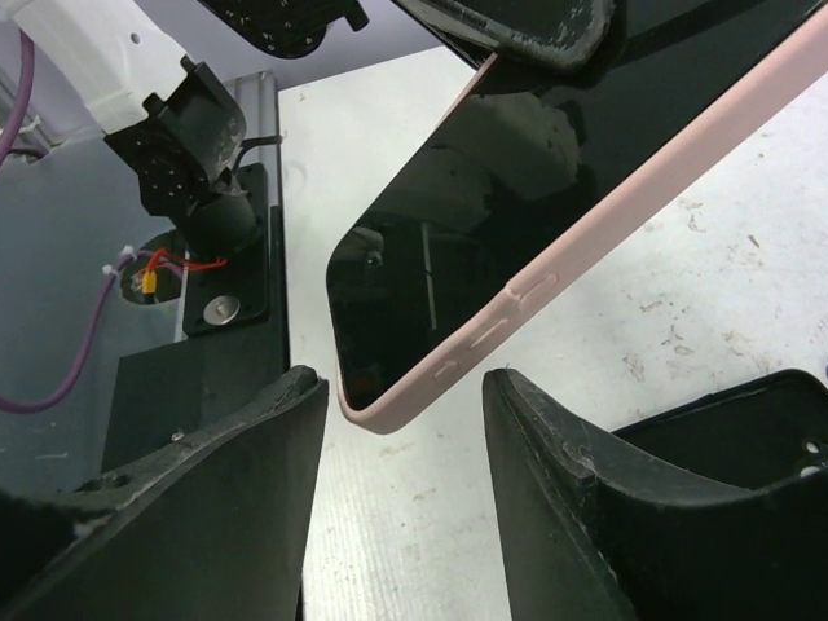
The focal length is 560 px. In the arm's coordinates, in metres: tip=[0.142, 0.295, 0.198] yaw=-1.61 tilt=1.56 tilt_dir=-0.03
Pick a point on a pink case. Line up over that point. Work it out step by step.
Pink case: at (705, 136)
Going straight down, the gripper lands at: (402, 378)
Gap right in the image ≈ 0.067 m
Gap up in the image ≈ 0.006 m
Image right, in the arm's axes = (cos(yaw), sin(yaw)) = (cos(-1.61), sin(-1.61)) = (-0.039, -0.999)
Image up, in the arm's axes = (-sin(yaw), cos(yaw)) = (0.999, -0.039)
Move = gap right * image right + gap up * image up = 0.067 * (-0.039, -0.999) + 0.006 * (0.999, -0.039) = (0.003, -0.067) m
New position = tip + move = (0.142, 0.295) + (0.003, -0.067) = (0.145, 0.228) m
Length of the move = sqrt(0.003^2 + (-0.067)^2) = 0.067 m
Already lined up (within 0.02 m)? 0.067 >= 0.02, so no
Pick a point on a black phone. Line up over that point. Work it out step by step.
Black phone: at (770, 430)
Going straight down, the gripper lands at: (402, 378)
Gap right in the image ≈ 0.170 m
Gap up in the image ≈ 0.066 m (measured in the arm's xy plane; from this camera angle, the point appears below the landing spot)
Image right, in the arm's axes = (cos(yaw), sin(yaw)) = (cos(-1.61), sin(-1.61)) = (-0.039, -0.999)
Image up, in the arm's axes = (-sin(yaw), cos(yaw)) = (0.999, -0.039)
Move = gap right * image right + gap up * image up = 0.170 * (-0.039, -0.999) + 0.066 * (0.999, -0.039) = (0.059, -0.172) m
New position = tip + move = (0.142, 0.295) + (0.059, -0.172) = (0.201, 0.123) m
Length of the move = sqrt(0.059^2 + (-0.172)^2) = 0.182 m
Already lined up (within 0.02 m)? 0.182 >= 0.02, so no
